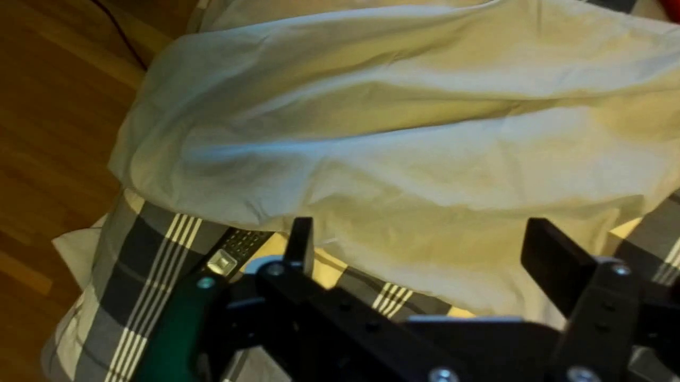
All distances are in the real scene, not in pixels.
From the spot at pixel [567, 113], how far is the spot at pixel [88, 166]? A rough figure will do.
136 centimeters
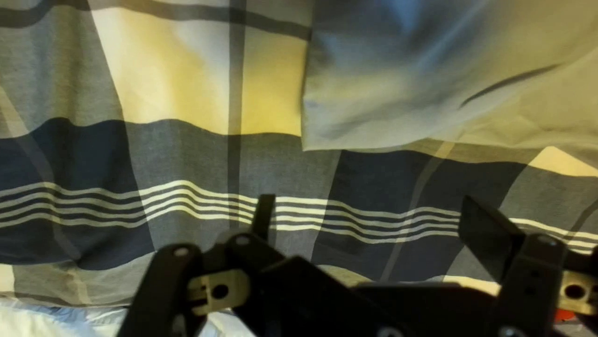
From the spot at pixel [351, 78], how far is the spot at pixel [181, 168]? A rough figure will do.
15 centimeters
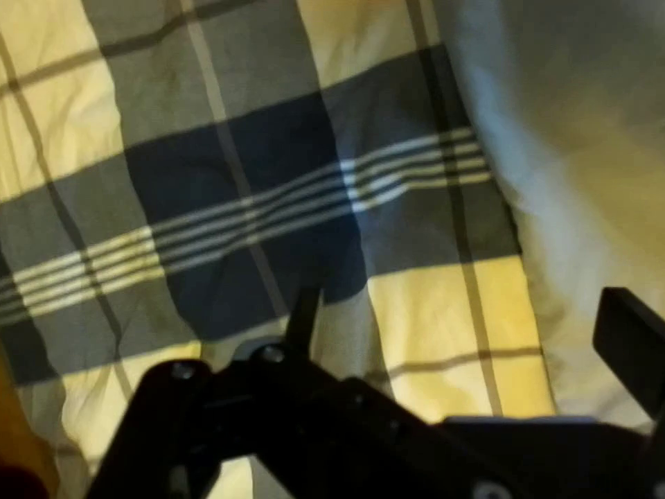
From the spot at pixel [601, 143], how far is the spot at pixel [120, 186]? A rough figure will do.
36 centimeters
